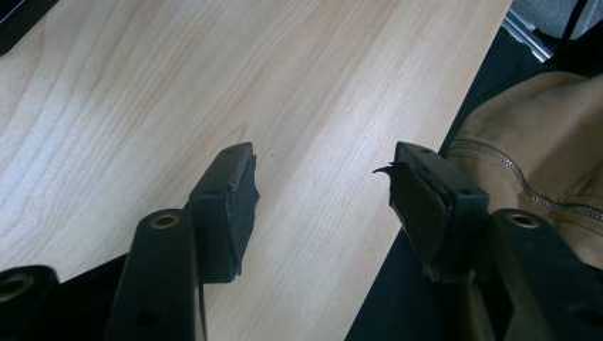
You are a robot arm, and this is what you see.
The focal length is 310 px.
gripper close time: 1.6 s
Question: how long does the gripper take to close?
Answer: 1.6 s

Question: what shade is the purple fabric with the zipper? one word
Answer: Tan

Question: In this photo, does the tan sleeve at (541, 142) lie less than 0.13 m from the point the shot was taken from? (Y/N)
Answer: N.

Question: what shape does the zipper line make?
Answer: It runs in a bent, curving line.

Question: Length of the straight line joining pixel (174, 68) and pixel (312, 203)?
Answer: About 0.117 m.

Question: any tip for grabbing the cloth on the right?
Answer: pinch gently, avoid the zipper

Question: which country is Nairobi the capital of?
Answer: Kenya

